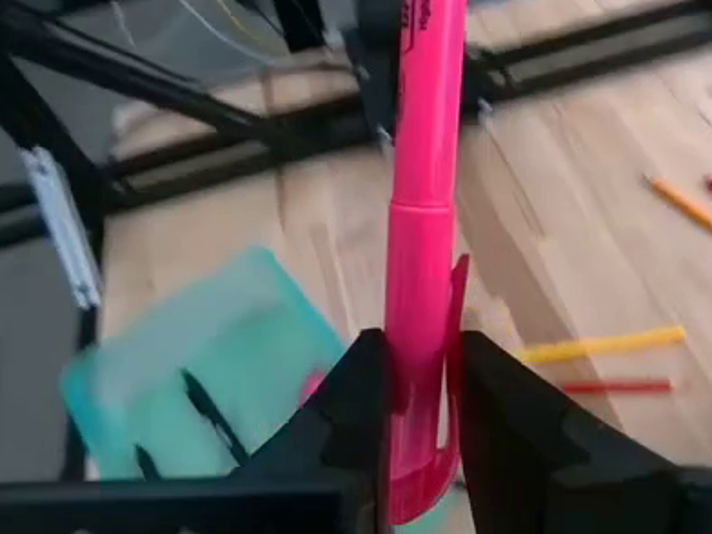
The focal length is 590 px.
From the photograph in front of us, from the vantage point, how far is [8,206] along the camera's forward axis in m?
0.665

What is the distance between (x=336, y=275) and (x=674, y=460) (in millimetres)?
301

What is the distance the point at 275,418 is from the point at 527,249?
25.7cm

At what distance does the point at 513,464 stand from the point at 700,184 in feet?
1.757

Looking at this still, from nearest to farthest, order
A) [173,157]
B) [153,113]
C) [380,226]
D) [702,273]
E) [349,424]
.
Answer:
[349,424], [702,273], [380,226], [173,157], [153,113]

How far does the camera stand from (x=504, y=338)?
1.541 ft

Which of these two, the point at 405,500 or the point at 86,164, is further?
the point at 86,164

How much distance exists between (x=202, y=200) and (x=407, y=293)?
563mm

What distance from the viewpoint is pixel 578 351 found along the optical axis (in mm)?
449

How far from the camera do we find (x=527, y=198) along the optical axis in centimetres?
54.4

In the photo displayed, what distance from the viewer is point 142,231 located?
62.1 cm

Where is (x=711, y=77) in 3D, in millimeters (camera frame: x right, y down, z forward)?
(363, -194, 584)

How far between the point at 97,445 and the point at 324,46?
0.542 m

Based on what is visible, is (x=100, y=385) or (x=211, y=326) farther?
(x=211, y=326)

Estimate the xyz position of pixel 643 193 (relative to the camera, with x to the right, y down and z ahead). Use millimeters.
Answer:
(260, -67, 521)

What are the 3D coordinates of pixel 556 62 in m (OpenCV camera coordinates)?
(0.220, -0.225, 0.635)

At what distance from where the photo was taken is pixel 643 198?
1.698 feet

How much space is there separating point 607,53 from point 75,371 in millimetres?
603

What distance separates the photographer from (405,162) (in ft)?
0.323

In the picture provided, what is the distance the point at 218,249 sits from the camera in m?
0.585

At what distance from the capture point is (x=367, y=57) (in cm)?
55.1

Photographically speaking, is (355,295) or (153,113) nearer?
(355,295)

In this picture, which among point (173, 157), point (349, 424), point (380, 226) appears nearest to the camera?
point (349, 424)
